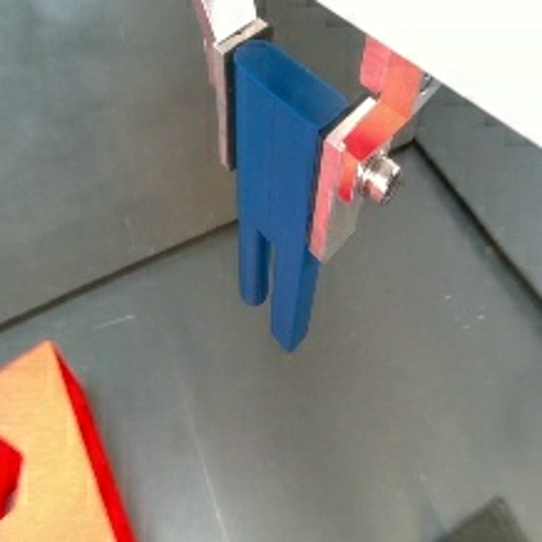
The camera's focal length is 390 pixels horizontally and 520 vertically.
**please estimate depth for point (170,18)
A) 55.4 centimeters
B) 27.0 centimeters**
B

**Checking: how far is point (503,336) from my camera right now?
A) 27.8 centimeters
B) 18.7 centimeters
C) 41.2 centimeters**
A

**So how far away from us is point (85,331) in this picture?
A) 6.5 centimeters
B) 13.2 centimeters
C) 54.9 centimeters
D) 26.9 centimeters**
D

